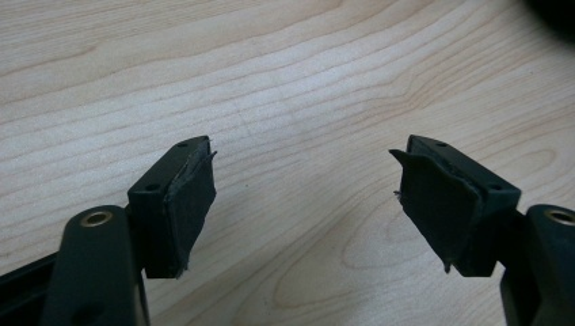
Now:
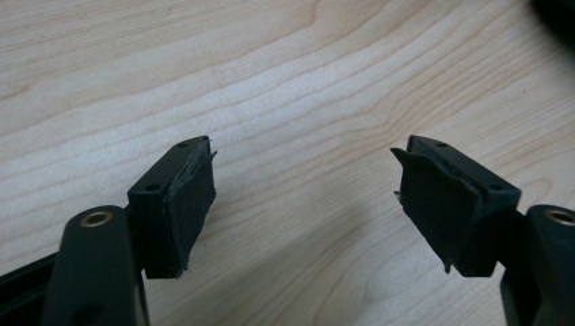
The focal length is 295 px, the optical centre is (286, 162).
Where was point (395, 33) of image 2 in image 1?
[414, 17]
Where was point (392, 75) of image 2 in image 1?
[411, 53]
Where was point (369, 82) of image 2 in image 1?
[391, 58]
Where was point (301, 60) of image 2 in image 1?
[330, 36]
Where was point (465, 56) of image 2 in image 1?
[478, 40]
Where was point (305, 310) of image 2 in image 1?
[334, 244]
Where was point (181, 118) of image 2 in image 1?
[225, 80]
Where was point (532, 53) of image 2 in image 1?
[540, 40]
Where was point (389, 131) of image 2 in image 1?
[409, 100]
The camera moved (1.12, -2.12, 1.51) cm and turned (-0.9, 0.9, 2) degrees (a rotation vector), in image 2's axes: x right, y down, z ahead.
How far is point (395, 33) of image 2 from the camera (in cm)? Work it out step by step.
Match in image 1: (414, 17)
Lens distortion: small
Corrected for the turn = (414, 17) rotated by (0.9, -0.9, -2) degrees = (404, 8)
Shift in y = 8 - 33 = -25 px
Pixels from centre = 8 - 162 = -154 px
Depth = (focal length × move down - pixels from centre × move ahead) / shift = (295 × (-2.12) - (-154) × 1.51) / (-25) = (-625.4 - (-232.54)) / (-25) = -392.86 / (-25) = 15.7 cm
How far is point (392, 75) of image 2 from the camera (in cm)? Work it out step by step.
Match in image 1: (411, 53)
Lens distortion: small
Corrected for the turn = (411, 53) rotated by (0.9, -0.9, -2) degrees = (402, 44)
Shift in y = 44 - 75 = -31 px
Pixels from centre = 44 - 162 = -118 px
Depth = (focal length × move down - pixels from centre × move ahead) / shift = (295 × (-2.12) - (-118) × 1.51) / (-31) = (-625.4 - (-178.18)) / (-31) = -447.22 / (-31) = 14.4 cm
